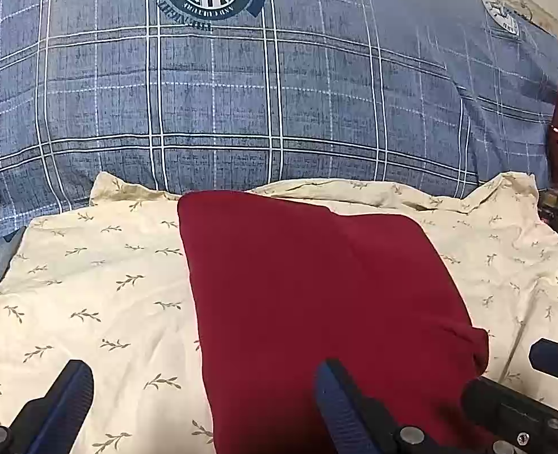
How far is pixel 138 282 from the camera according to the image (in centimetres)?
27.7

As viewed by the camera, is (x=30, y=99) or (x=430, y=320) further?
(x=30, y=99)

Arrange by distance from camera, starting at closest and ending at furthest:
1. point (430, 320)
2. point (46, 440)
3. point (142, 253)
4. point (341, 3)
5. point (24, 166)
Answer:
point (46, 440)
point (430, 320)
point (142, 253)
point (24, 166)
point (341, 3)

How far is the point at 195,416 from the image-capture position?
0.180m

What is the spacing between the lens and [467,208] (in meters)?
0.507

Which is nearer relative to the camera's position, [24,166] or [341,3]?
[24,166]

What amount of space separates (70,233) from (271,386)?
31.2 cm

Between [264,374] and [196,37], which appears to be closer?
[264,374]

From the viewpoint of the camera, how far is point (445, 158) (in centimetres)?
49.4

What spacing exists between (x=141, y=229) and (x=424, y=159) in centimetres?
40.8

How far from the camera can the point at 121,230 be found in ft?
1.184

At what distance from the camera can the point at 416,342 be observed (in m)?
0.186

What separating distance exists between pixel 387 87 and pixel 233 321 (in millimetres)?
422

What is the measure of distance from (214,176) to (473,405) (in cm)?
38.5

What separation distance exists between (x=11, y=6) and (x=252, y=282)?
0.517 metres

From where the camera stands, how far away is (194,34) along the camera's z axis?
1.303ft

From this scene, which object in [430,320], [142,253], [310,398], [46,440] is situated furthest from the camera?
[142,253]

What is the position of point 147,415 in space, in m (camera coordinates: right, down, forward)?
(-0.075, 0.113, 0.176)

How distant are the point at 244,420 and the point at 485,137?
1.861ft

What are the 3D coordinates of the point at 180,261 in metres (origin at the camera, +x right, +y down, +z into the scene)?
(-0.090, 0.031, 0.309)

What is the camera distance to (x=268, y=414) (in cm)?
14.6

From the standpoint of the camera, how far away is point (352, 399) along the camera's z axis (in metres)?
0.087

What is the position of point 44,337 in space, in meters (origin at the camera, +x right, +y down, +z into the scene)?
(-0.177, 0.082, 0.212)
